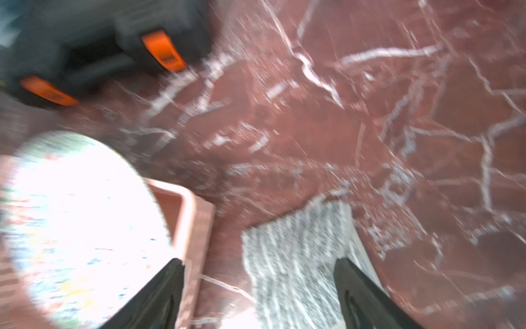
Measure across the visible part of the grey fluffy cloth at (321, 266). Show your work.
True size ~ 13.2 cm
Edges: (254, 293), (364, 250)
Size in the image = sqrt((364 - 254)**2 + (293 - 250)**2) = 118 px
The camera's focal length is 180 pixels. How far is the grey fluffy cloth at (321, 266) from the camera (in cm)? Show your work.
Depth = focal length * true size / size in the image = 180 * 13.2 / 118 = 20.1 cm
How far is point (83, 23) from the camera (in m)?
0.30
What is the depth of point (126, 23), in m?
0.28
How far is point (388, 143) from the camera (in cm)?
24.0
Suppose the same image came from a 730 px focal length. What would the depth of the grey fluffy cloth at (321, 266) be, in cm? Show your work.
Depth = focal length * true size / size in the image = 730 * 13.2 / 118 = 81.7 cm
